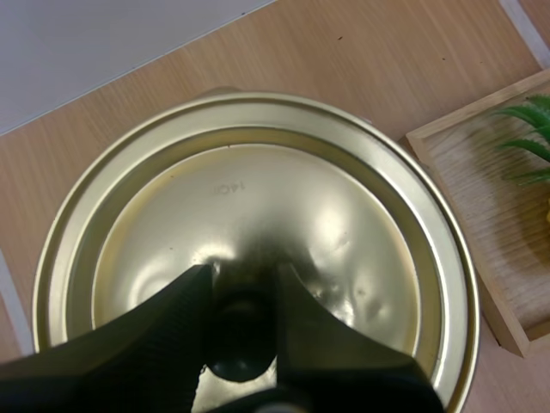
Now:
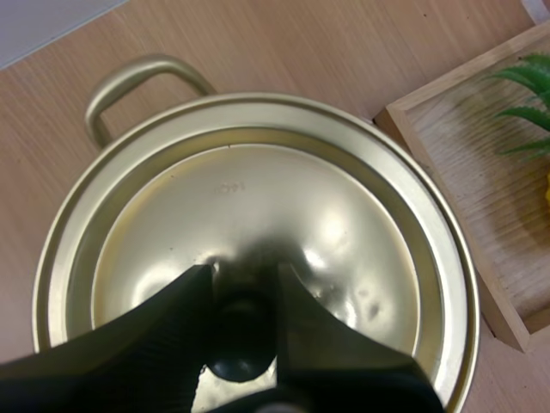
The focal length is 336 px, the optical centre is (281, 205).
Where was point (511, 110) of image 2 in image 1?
[517, 142]
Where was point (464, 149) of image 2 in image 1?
[474, 174]
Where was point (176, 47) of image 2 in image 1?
[231, 78]
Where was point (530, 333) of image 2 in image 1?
[530, 340]
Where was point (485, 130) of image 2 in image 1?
[494, 158]
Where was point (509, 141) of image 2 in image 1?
[515, 169]
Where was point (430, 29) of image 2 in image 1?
[448, 71]
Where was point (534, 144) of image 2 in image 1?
[536, 172]
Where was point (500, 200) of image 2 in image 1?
[506, 221]
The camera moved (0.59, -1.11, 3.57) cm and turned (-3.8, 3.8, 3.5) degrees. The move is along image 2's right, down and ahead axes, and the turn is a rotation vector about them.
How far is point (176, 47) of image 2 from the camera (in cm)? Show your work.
Same point in image 1: (231, 78)
Lens distortion: small
Without the rotation = (231, 78) rotated by (3.8, -3.8, -3.5) degrees = (198, 54)
Shift in x = 198 - 176 = 22 px
Pixels from centre = 198 - 281 = -83 px
Depth = (focal length * move right - pixels from centre * move ahead) / shift = (336 * 0.59 - (-83) * 3.57) / 22 = (198.24 - (-296.31)) / 22 = 494.55 / 22 = 22.5 cm
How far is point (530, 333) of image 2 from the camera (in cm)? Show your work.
Same point in image 1: (530, 340)
Lens distortion: small
Without the rotation = (530, 340) rotated by (3.8, -3.8, -3.5) degrees = (499, 296)
Shift in y = 296 - 333 = -37 px
Pixels from centre = 296 - 205 = 91 px
Depth = (focal length * move down - pixels from centre * move ahead) / shift = (336 * (-1.11) - 91 * 3.57) / (-37) = (-372.96 - 324.87) / (-37) = -697.83 / (-37) = 18.9 cm
